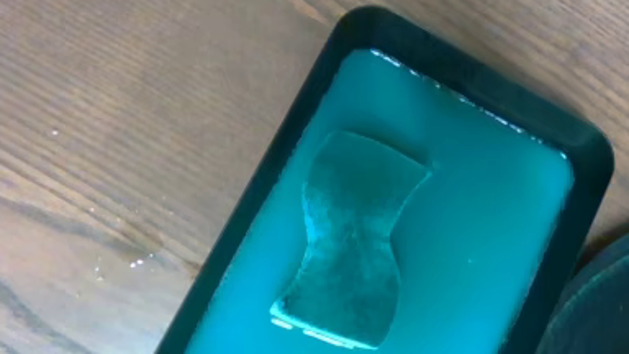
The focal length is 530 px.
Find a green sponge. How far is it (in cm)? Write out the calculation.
Location: (338, 304)
Edge pixels: (325, 340), (377, 142)
Apparent size = sqrt((377 - 325)^2 + (340 - 142)^2) = 205 px
Real size ≈ 12.0 cm
Distance = focal length * real size / apparent size = 530 * 12.0 / 205 = 31.0 cm
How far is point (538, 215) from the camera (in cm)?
35.4
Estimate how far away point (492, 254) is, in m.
0.35
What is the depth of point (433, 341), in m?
0.33
